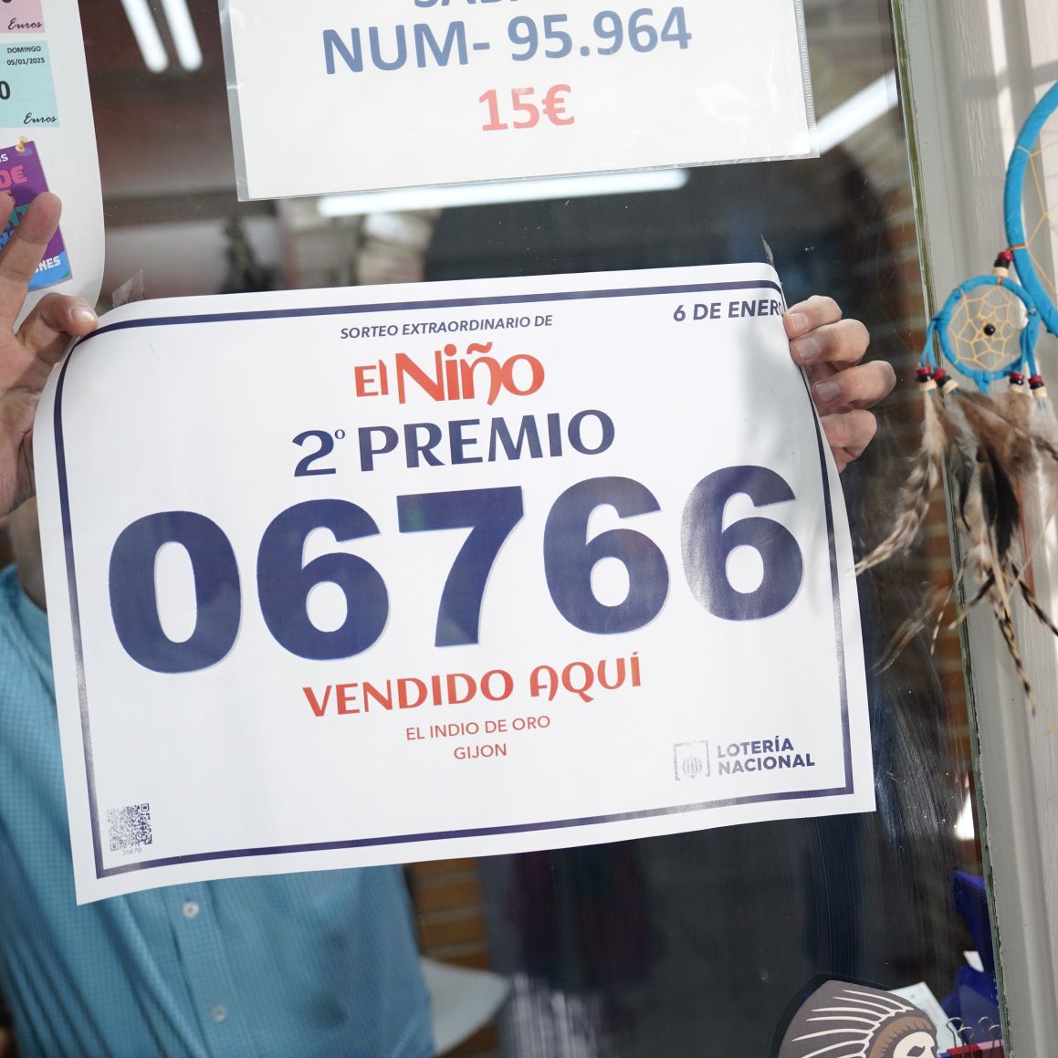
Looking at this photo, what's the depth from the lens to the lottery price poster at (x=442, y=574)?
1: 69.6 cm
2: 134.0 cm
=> 1
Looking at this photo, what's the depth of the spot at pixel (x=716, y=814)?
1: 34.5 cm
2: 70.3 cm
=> 2
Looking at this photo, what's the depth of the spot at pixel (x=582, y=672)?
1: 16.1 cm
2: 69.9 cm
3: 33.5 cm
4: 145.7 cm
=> 2
